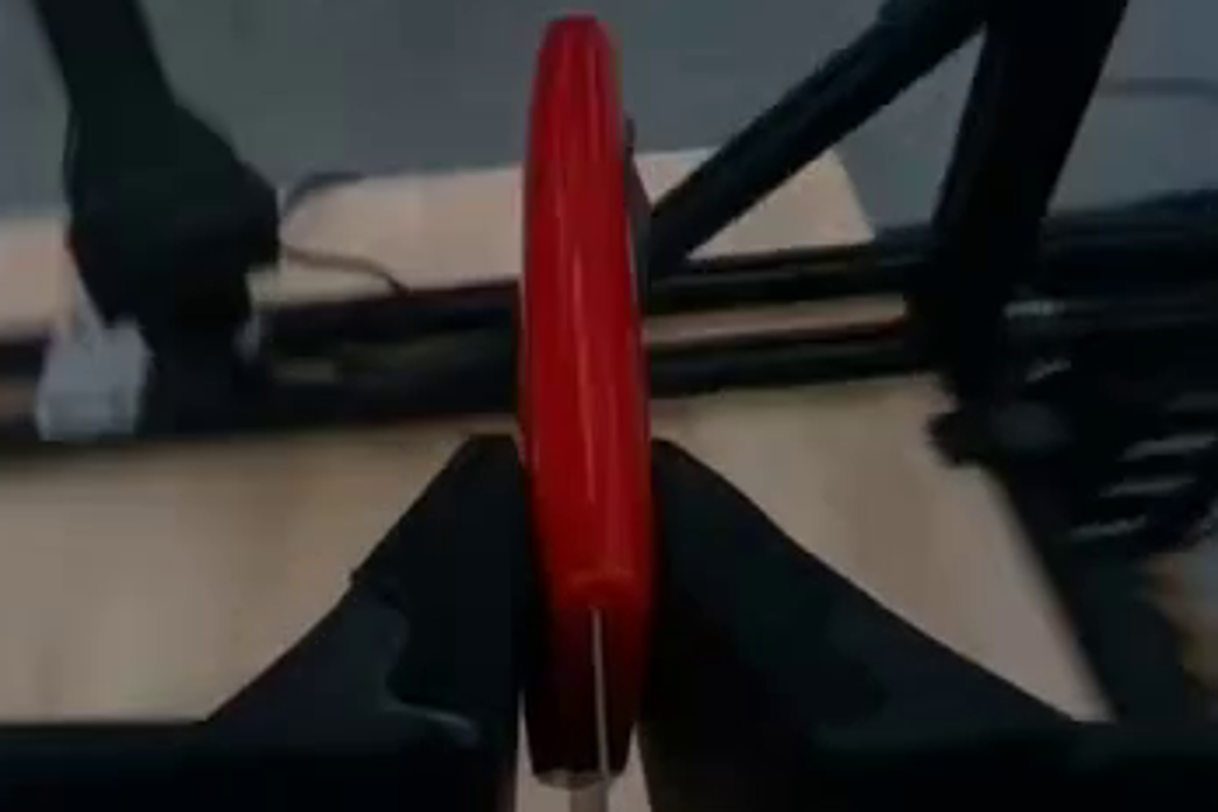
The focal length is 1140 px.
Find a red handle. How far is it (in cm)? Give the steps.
Pixel: (582, 393)
Endpoints: (522, 398), (644, 395)
Size in the image = sqrt((644 - 522)^2 + (398 - 395)^2) = 122 px
Real size ≈ 1.1 cm
Distance = focal length * real size / size in the image = 1140 * 1.1 / 122 = 10.3 cm
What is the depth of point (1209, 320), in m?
0.529
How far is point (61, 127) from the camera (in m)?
1.932
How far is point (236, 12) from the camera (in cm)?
211.2
